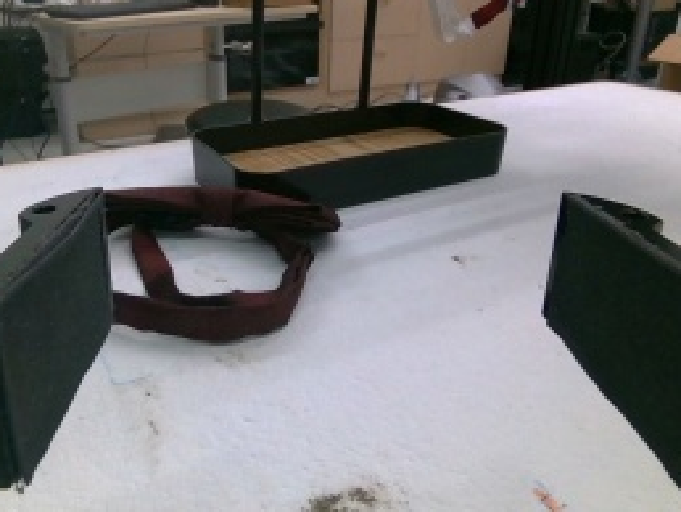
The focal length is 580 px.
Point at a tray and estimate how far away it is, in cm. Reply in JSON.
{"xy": [336, 172], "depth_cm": 32.3}
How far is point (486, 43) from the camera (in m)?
3.072
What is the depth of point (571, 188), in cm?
36.6
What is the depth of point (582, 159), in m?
0.418
